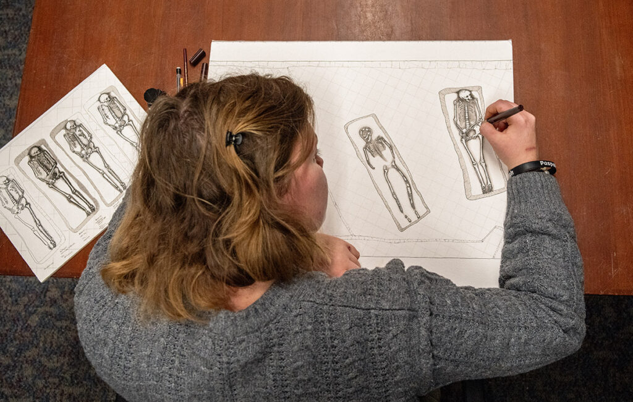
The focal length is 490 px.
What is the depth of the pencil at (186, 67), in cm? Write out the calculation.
Edges: (185, 48), (186, 85)
True size across the view ≈ 6.9 cm
Size in the image = √((186 − 185)² + (85 − 48)²) = 37 px
Distance = focal length × true size / size in the image = 490 × 6.9 / 37 = 91.4 cm
